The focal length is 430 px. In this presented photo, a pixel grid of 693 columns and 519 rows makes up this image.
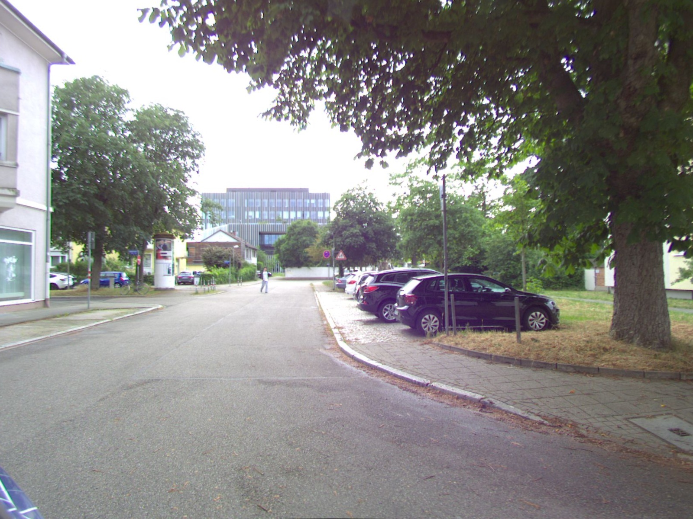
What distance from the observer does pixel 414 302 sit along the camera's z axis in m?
10.2

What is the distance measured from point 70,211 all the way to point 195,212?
11.8 metres

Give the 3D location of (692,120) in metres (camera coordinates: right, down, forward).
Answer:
(4.10, -1.61, 5.23)

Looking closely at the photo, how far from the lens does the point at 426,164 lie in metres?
11.4

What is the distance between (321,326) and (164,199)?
20.1 metres

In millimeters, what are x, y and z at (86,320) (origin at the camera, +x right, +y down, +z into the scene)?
(-8185, 1884, 13433)

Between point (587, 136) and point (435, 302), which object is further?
point (435, 302)

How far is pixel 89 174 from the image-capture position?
24.7 meters

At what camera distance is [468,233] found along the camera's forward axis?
2509 centimetres

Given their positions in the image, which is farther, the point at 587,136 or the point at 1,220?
the point at 1,220

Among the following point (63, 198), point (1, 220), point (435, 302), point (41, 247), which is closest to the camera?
point (435, 302)

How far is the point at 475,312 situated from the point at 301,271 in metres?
66.2

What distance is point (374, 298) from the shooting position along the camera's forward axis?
13.1 m

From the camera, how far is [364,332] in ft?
37.5

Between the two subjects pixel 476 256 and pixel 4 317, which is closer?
pixel 4 317

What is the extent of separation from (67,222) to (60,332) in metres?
18.9

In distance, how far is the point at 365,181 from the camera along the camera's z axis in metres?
36.0

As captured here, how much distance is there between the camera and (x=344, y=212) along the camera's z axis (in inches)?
1380

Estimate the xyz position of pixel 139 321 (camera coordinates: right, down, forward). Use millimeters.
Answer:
(-6478, 1906, 13379)

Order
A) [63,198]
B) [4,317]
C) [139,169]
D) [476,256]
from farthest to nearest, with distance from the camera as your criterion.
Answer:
[476,256]
[139,169]
[63,198]
[4,317]

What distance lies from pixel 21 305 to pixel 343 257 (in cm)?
2225

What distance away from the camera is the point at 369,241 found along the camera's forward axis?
1334 inches

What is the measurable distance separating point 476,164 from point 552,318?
417cm
